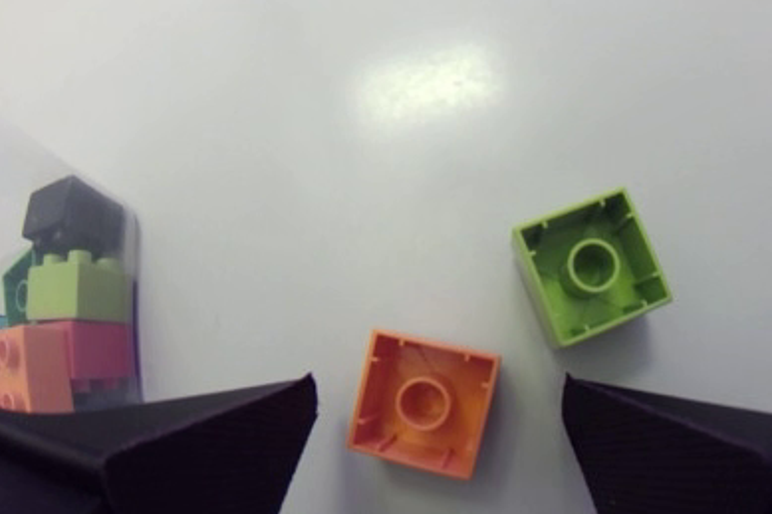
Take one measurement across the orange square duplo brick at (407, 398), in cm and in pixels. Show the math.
True size: about 3.2 cm
Edges: (360, 387), (485, 418)
Size in the image = sqrt((485 - 360)^2 + (418 - 387)^2) = 129 px
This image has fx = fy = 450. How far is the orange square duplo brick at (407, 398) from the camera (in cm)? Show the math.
Depth = focal length * true size / size in the image = 450 * 3.2 / 129 = 11.2 cm
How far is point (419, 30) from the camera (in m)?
0.147
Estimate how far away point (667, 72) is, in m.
0.133
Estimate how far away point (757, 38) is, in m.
0.131
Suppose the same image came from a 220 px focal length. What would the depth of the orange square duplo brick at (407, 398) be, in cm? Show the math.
Depth = focal length * true size / size in the image = 220 * 3.2 / 129 = 5.5 cm
